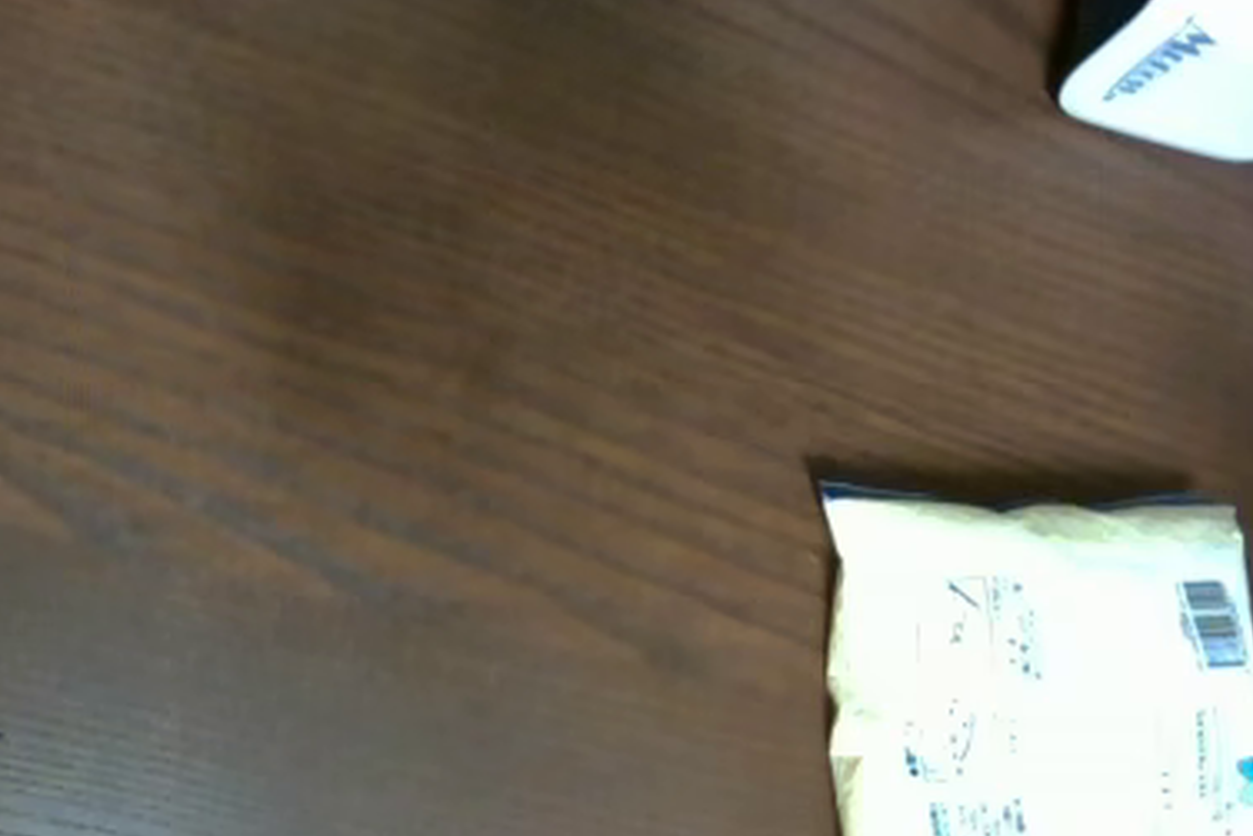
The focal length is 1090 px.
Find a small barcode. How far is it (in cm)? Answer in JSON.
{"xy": [1211, 611], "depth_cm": 29.8}
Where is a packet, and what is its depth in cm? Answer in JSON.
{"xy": [1058, 744], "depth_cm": 29.9}
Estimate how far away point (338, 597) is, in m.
0.30
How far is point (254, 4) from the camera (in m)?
0.29
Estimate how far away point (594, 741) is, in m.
0.31
